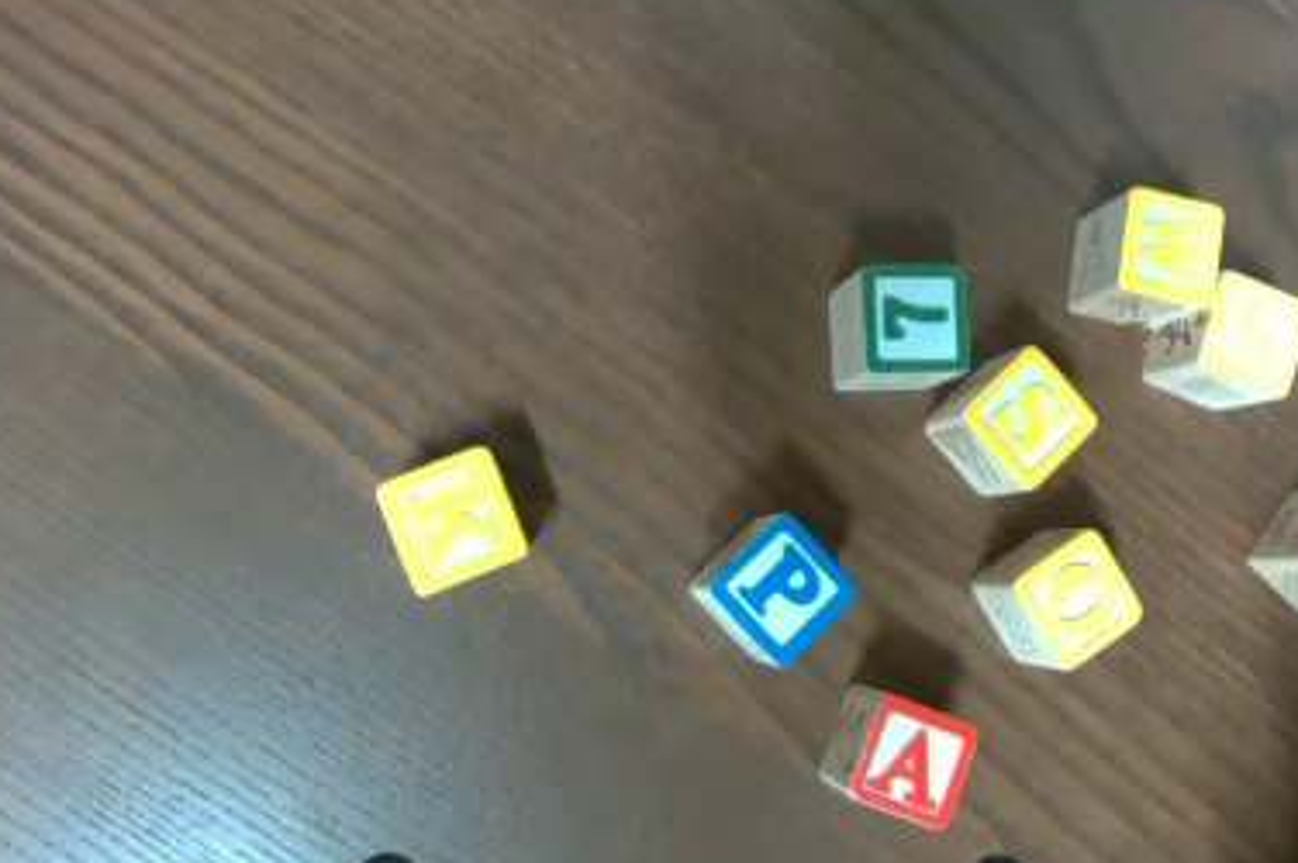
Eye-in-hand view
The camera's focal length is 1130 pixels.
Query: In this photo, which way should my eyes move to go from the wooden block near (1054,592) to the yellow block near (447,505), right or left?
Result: Left
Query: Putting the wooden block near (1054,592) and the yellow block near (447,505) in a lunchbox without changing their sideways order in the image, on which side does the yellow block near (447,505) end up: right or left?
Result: Left
